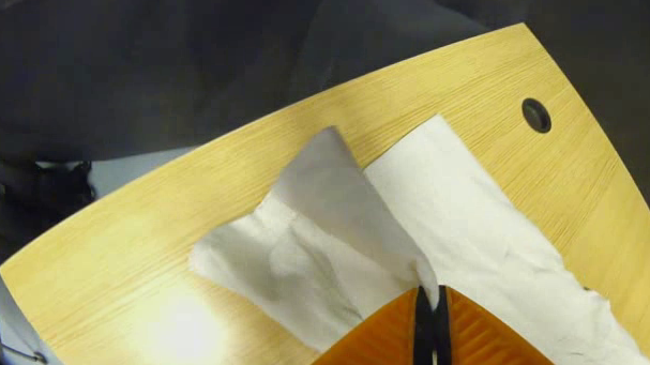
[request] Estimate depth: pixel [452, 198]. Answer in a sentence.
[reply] Pixel [452, 198] appears at a camera distance of 338 millimetres.
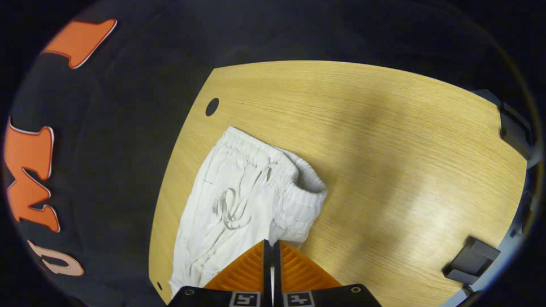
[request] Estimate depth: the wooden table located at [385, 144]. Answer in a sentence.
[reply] The wooden table located at [385, 144] appears at a camera distance of 181 millimetres.
